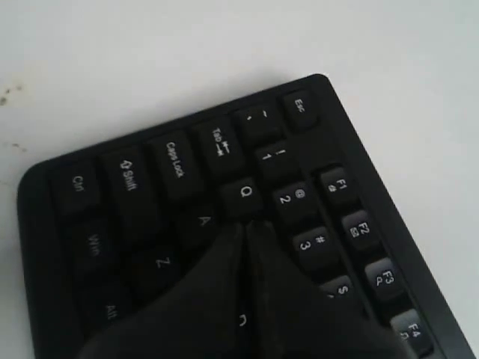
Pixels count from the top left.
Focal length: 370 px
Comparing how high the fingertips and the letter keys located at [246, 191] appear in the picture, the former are lower.
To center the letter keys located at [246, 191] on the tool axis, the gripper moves 0.1 inches to the right and 0.5 inches up.
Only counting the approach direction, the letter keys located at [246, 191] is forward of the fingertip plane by 1.2 inches.
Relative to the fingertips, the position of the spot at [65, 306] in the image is lower.
